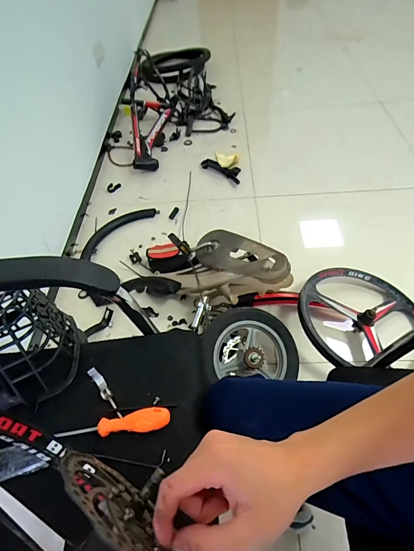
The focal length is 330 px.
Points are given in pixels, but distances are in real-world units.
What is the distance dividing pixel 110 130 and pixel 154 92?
0.339m

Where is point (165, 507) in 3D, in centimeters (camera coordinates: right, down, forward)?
(-3.1, 17.2, 24.5)

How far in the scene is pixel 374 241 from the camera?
5.407 feet

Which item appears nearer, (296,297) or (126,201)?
(296,297)

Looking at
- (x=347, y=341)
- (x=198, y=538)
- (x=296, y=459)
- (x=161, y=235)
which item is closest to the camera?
(x=198, y=538)

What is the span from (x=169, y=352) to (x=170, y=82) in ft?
6.314

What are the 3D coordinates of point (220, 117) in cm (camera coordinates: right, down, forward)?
(7.5, -89.5, 187.3)

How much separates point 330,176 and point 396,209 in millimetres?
331

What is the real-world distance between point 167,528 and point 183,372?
305 millimetres

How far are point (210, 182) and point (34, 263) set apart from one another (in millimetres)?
1200

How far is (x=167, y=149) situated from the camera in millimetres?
1738

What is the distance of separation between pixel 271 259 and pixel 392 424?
2.326 ft

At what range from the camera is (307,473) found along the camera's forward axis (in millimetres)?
266

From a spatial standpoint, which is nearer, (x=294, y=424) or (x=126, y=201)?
(x=294, y=424)

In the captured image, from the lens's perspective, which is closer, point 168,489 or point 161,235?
point 168,489

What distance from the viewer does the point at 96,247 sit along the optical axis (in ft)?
4.433

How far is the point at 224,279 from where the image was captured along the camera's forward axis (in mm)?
1047

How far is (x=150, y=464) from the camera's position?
0.463 m

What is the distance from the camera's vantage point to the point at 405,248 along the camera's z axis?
1550mm

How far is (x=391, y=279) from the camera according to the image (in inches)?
64.16

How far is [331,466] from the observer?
273 mm

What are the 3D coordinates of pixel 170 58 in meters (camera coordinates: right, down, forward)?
(-0.258, -1.519, 2.316)

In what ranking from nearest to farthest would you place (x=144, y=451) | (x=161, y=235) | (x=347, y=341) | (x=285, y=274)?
1. (x=144, y=451)
2. (x=285, y=274)
3. (x=347, y=341)
4. (x=161, y=235)
